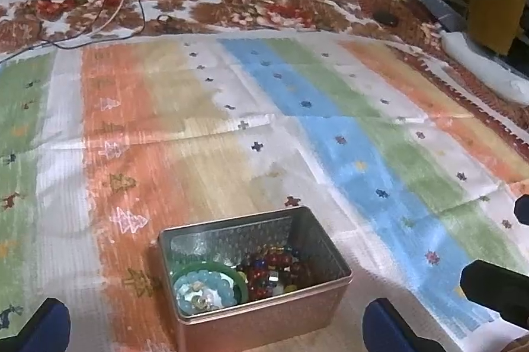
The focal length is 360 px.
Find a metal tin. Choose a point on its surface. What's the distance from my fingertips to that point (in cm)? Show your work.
Where the fingertips would meet: pixel (215, 297), depth ≈ 13.1 cm
Metal tin: pixel (227, 330), depth ≈ 25.2 cm
Ahead = object depth - fingertip depth = 25.2 - 13.1 = 12.1 cm
Right of the fingertips ≈ 0.8 cm
Down from the fingertips ≈ 5.8 cm
Straight-line distance = √(ahead² + right² + down²) = √(12.1² + 0.8² + 5.8²) = 13.4 cm
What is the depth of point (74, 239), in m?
0.35
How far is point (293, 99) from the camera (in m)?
0.60
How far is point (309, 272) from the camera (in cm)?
32.3
